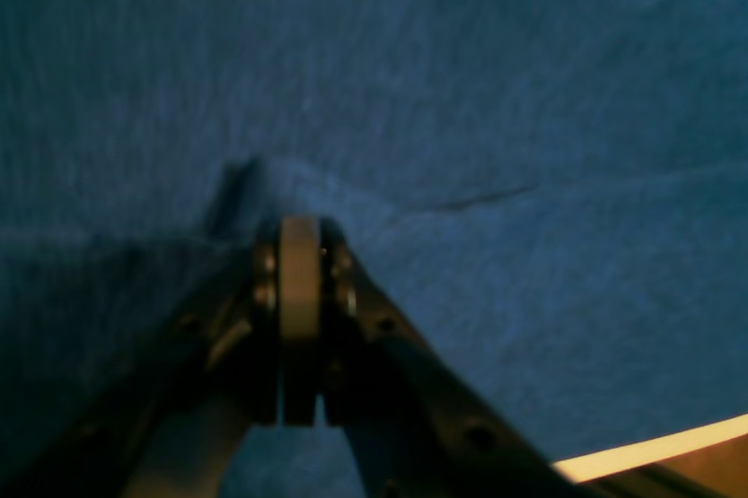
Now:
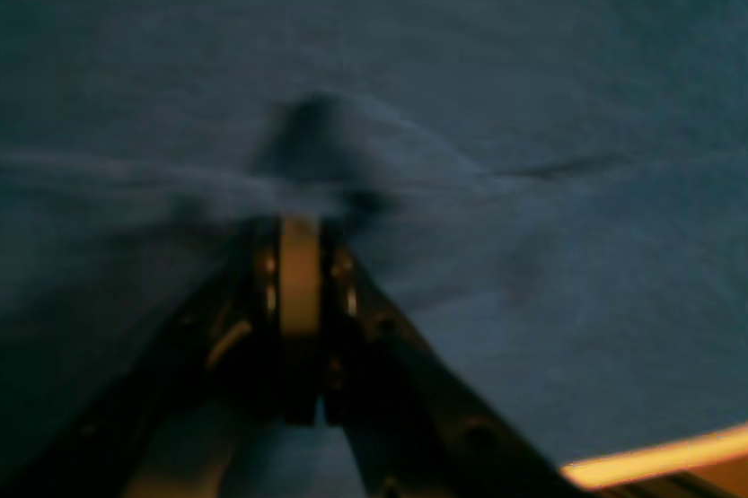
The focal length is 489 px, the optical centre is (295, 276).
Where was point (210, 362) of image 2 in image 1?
on the gripper
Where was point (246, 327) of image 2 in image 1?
on the gripper
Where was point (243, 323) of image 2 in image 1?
on the gripper
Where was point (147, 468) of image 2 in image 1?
on the gripper
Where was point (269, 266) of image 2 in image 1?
on the gripper
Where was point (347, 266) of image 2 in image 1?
on the gripper
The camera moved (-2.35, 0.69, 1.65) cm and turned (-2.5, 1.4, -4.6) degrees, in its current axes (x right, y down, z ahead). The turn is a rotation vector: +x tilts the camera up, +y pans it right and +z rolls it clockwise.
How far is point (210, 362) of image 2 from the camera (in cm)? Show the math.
Same point in image 1: it moves with the camera, so can't triangulate
Depth by eye ≈ 7.9 cm
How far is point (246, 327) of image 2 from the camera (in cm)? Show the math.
Same point in image 1: it moves with the camera, so can't triangulate
Depth by eye ≈ 8.8 cm
